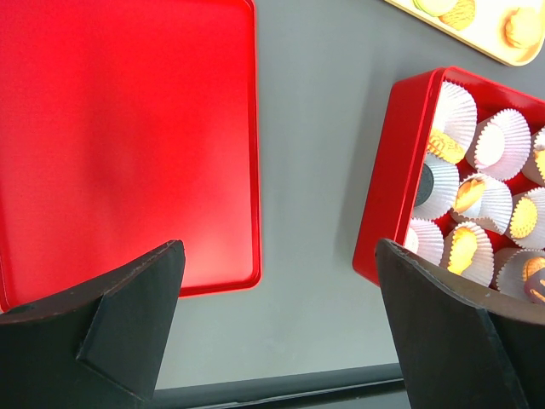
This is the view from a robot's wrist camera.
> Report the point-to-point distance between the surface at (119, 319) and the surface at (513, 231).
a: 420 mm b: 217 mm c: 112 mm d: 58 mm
a
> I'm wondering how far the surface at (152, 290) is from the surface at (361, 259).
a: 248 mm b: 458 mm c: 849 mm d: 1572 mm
a
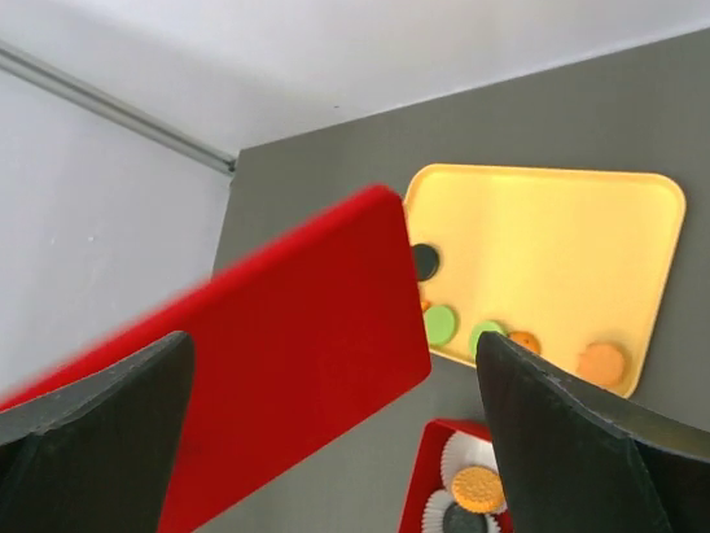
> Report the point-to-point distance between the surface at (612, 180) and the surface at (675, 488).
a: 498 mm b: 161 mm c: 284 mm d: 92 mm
a
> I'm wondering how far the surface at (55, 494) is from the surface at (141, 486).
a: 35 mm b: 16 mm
a
